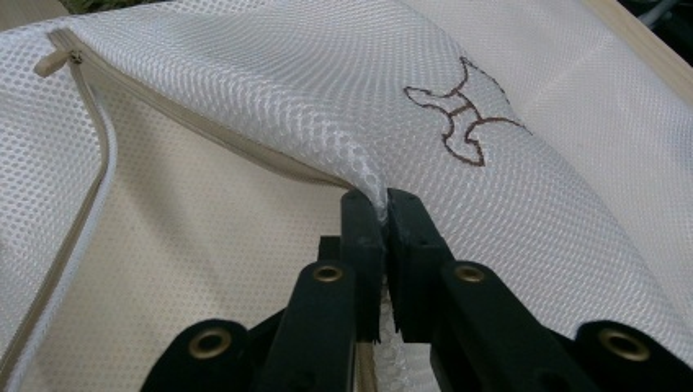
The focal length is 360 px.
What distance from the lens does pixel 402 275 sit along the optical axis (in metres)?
0.081

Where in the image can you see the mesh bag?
(523, 203)

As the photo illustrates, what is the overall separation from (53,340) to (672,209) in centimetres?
42.5

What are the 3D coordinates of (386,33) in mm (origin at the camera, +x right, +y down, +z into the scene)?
(30, -119, 256)

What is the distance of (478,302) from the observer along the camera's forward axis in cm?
6.5

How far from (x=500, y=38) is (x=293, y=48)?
0.665 ft

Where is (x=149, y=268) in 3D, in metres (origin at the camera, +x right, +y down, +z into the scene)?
(-0.107, 0.039, 0.193)

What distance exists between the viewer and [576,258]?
216 millimetres

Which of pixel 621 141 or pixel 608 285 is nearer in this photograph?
pixel 608 285

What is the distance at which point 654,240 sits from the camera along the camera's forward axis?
0.272 meters

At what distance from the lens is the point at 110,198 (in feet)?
0.666

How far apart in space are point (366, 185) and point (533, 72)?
27.7 centimetres

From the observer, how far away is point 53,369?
173 mm

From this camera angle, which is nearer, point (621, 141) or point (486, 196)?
point (486, 196)

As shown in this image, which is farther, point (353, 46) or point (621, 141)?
point (621, 141)

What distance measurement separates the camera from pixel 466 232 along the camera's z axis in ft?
0.654

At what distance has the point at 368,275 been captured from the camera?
0.268 feet

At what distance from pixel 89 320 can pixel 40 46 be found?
14.8 cm
